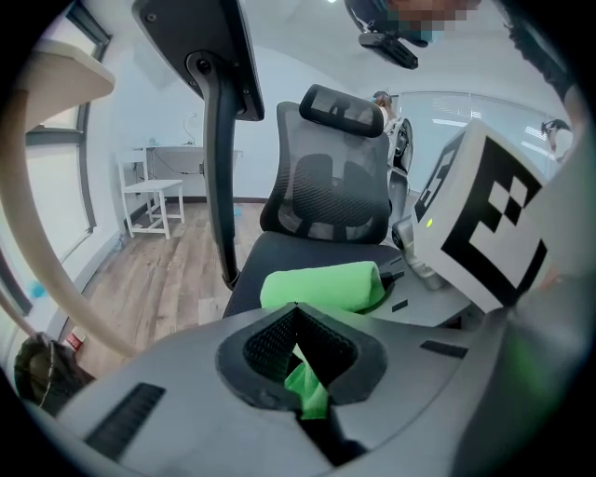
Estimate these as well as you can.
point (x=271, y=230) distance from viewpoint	0.474 m.
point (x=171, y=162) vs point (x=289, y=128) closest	Point (x=289, y=128).
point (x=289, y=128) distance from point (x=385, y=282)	0.578 m.
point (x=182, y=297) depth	0.549 m.
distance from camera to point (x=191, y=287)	0.622 m.
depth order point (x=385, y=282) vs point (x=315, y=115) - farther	Point (x=315, y=115).
